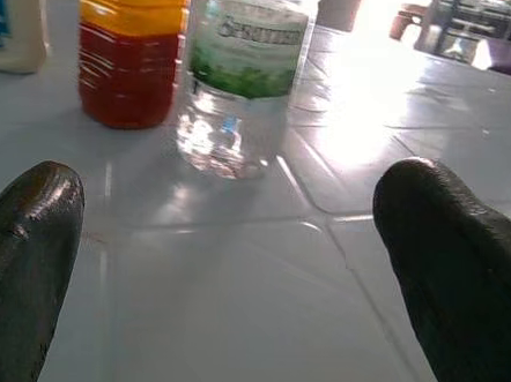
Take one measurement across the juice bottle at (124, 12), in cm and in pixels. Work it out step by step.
True size ≈ 6.2 cm
Edges: (79, 10), (183, 15)
Size in pixels = √((183 − 79)² + (15 − 10)²) = 104 px
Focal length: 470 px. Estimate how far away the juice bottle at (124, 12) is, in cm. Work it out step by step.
Distance from the camera = focal length × true size ÷ size in pixels = 470 × 6.2 ÷ 104 = 28.0 cm
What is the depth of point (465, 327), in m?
0.071
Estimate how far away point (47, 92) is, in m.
0.326
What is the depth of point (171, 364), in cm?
15.1
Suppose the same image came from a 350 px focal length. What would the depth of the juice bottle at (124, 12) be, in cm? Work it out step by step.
Distance from the camera = focal length × true size ÷ size in pixels = 350 × 6.2 ÷ 104 = 20.9 cm
